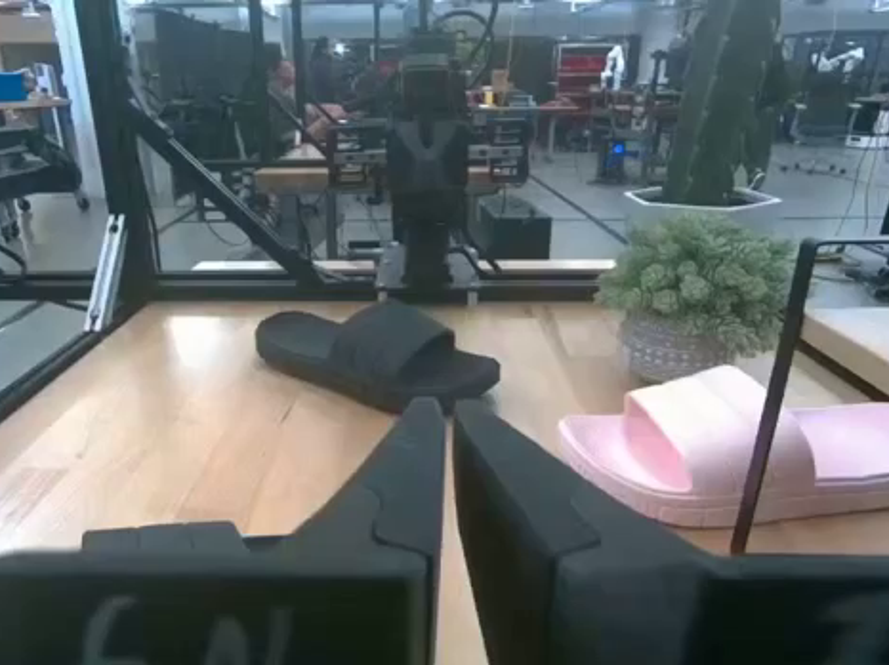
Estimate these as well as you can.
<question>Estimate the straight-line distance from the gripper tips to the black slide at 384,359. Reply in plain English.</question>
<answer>The gap is 38.8 centimeters.</answer>
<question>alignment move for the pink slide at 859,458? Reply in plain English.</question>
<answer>Jog 28.7 centimeters to the right and 14.9 centimeters down.</answer>
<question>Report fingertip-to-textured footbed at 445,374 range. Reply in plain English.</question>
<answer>The textured footbed at 445,374 is 39.3 centimeters away.</answer>
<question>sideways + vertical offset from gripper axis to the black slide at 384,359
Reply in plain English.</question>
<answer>The sideways and vertical offset from the gripper's axis to the black slide at 384,359 is 1.2 centimeters to the left and 13.4 centimeters down.</answer>
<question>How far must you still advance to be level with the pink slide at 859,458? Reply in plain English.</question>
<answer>23.7 centimeters or so.</answer>
